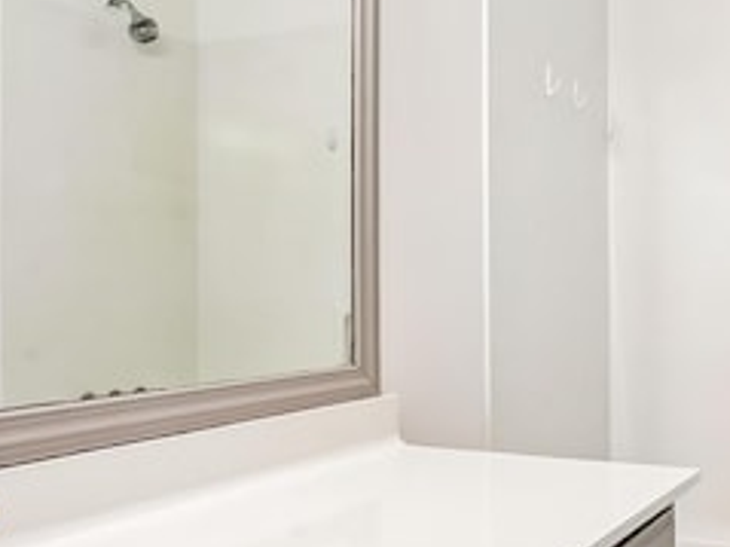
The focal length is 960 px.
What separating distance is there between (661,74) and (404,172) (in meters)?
1.19

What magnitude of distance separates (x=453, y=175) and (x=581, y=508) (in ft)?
3.08

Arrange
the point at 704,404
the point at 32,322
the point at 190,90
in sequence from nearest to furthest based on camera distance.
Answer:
1. the point at 32,322
2. the point at 190,90
3. the point at 704,404

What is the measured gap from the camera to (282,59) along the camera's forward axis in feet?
4.93

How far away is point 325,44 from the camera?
5.13 ft

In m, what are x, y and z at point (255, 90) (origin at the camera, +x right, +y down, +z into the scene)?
(-0.15, -0.26, 1.46)

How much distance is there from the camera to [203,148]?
1382mm

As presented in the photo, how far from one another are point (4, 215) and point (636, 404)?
191 centimetres

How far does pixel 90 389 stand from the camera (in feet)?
3.86

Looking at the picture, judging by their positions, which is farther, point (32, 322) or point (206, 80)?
point (206, 80)

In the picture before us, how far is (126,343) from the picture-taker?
1.24 m

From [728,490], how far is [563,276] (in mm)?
764

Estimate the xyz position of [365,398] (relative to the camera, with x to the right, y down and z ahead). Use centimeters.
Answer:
(1, 21, 158)

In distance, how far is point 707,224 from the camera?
99.3 inches

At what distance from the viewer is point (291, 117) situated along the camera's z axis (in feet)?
4.96

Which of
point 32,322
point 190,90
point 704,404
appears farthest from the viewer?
point 704,404

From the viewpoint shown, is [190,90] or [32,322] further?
[190,90]

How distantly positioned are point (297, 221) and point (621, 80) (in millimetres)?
1487

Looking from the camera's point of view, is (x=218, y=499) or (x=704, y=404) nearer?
(x=218, y=499)

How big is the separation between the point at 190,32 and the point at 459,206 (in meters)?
0.69

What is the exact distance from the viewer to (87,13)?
4.06 feet

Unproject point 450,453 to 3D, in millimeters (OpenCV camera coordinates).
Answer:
(137, 286, 1507)

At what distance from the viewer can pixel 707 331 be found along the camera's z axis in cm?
250
